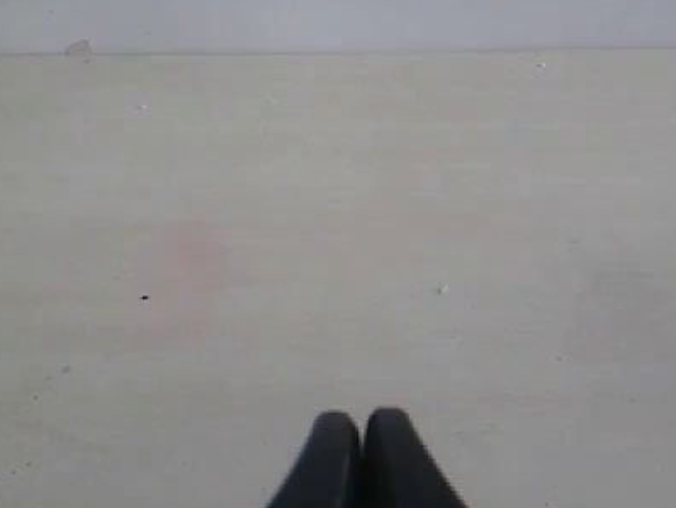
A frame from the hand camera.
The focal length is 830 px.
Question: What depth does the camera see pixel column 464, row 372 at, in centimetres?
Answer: 37.0

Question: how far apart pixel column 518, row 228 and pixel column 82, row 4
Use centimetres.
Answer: 37.9

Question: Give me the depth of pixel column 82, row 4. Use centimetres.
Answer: 63.1

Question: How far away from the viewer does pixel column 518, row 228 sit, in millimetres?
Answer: 457

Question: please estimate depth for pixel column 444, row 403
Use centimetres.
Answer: 35.6

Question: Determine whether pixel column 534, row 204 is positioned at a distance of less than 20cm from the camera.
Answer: No

